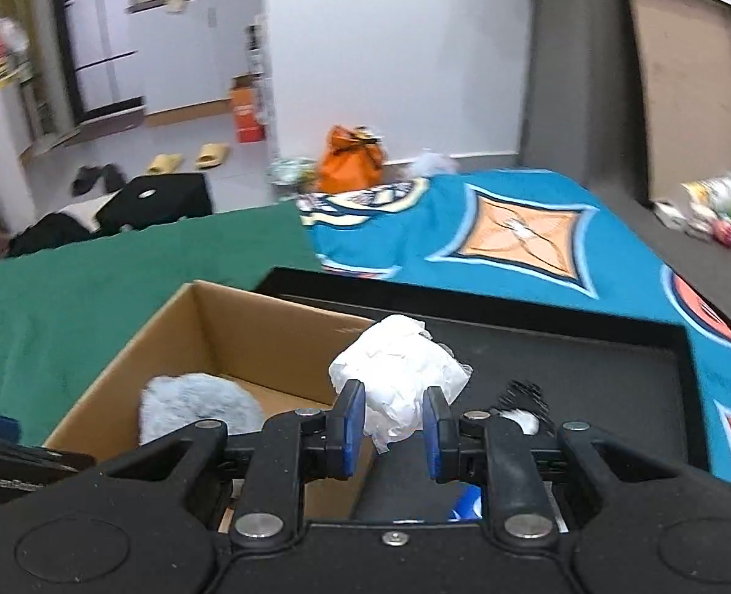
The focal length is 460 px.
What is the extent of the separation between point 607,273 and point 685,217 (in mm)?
272

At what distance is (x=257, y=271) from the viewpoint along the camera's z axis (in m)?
0.50

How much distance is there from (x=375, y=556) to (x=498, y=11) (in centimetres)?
163.3

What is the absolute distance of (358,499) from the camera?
0.939ft

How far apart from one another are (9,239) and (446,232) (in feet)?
5.32

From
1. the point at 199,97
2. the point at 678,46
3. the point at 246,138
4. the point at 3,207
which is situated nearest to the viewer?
the point at 678,46

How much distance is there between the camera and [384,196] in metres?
0.61

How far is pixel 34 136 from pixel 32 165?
35.7 centimetres

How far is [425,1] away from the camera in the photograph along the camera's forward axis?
48.48 inches

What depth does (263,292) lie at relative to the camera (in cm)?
44.1

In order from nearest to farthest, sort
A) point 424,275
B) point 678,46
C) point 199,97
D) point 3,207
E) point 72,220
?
1. point 424,275
2. point 678,46
3. point 72,220
4. point 3,207
5. point 199,97

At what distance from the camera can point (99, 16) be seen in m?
2.21

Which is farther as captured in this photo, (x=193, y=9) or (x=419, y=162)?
(x=193, y=9)

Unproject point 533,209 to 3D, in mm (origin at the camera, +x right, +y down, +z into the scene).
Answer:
(215, -112, 555)

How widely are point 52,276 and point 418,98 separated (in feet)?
4.18

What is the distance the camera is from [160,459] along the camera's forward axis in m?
0.08

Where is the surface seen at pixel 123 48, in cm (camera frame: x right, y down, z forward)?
(-161.4, -159.3, 238.5)

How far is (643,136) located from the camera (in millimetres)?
597

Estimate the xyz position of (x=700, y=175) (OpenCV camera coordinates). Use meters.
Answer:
(0.587, -0.211, 0.631)

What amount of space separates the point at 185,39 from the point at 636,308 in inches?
99.97

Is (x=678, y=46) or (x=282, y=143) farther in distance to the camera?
(x=282, y=143)

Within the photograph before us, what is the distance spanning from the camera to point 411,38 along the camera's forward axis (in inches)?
51.46

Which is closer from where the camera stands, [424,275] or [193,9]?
[424,275]
